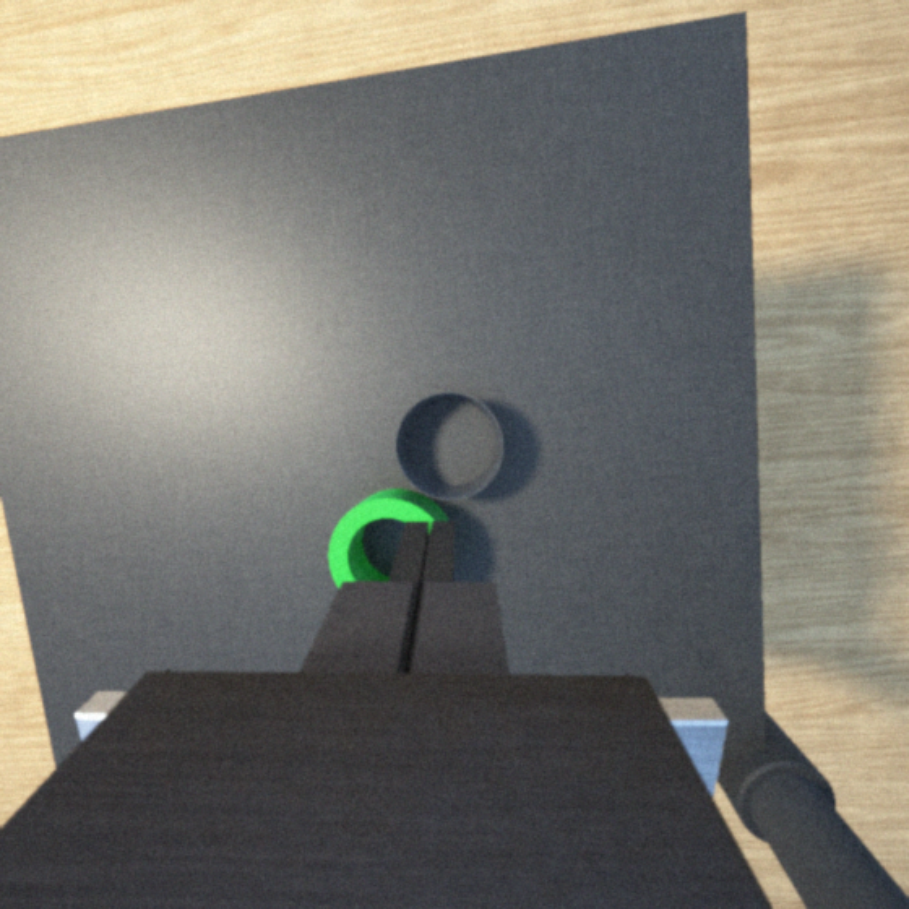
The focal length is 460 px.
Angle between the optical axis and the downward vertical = 8°
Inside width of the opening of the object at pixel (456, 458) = 3.7 in
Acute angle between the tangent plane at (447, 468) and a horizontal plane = 0°
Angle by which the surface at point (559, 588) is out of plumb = 90°
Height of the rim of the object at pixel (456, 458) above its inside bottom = 1.5 in
